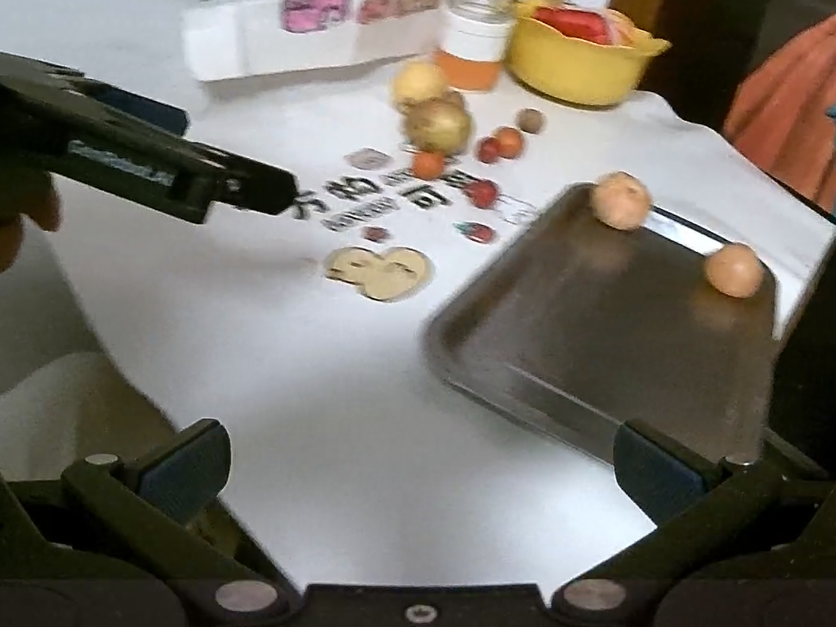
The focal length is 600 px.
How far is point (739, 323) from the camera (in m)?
0.407
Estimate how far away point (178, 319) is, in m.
0.335
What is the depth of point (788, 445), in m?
1.041
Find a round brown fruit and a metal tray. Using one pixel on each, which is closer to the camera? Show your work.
Round brown fruit: at (620, 198), depth ~ 46.7 cm
Metal tray: at (594, 327), depth ~ 38.6 cm
Comparison: 38.6 < 46.7
Closer to the camera: metal tray
